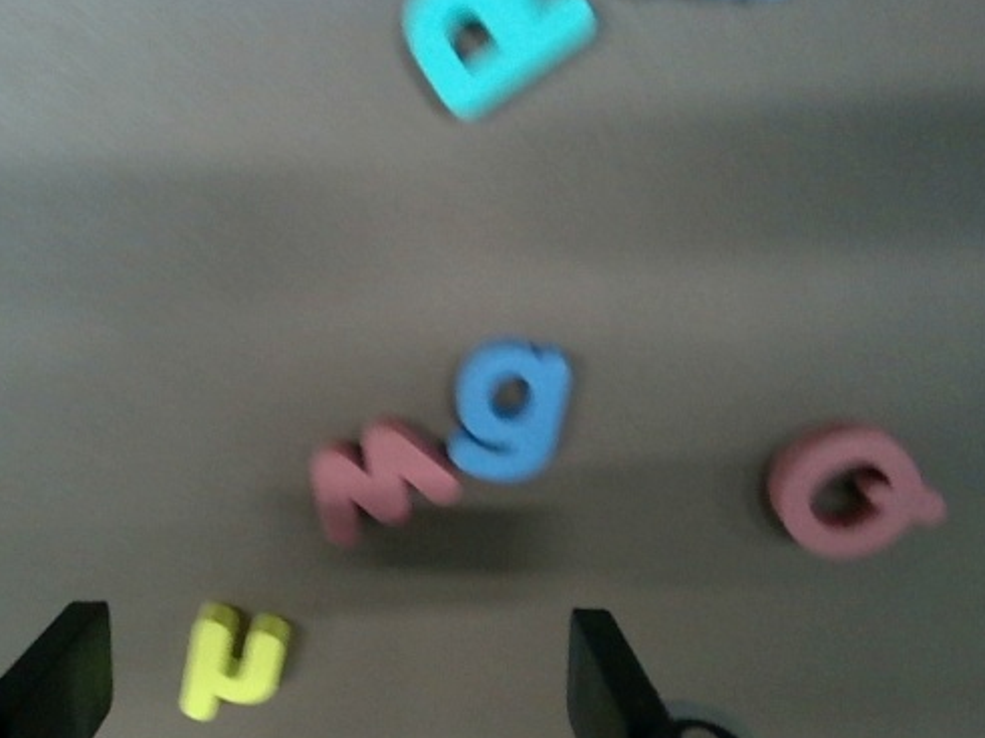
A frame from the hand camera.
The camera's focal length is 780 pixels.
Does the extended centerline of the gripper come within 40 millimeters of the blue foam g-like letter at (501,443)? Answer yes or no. No.
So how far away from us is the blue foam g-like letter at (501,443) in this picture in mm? Approximately 186 millimeters.
